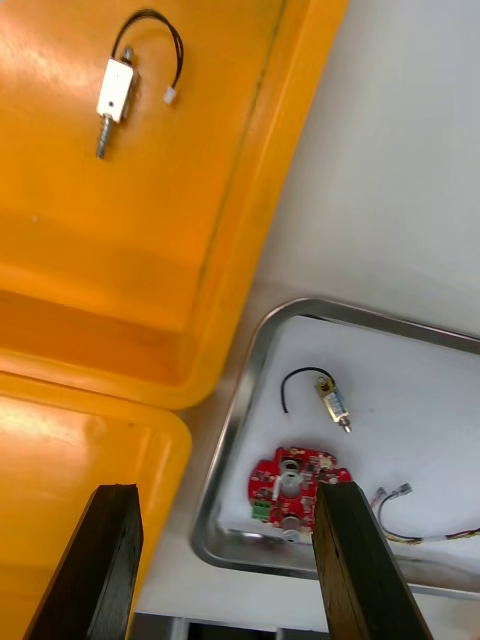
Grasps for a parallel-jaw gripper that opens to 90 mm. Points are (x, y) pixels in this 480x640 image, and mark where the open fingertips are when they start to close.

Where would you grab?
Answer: [[315, 415], [355, 397]]

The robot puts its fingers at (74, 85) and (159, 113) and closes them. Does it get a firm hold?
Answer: Yes

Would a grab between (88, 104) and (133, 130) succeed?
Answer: Yes

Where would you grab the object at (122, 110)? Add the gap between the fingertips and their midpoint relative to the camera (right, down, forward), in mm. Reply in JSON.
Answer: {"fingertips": [[83, 102], [143, 126]], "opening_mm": 36, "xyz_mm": [-69, -116, 232]}

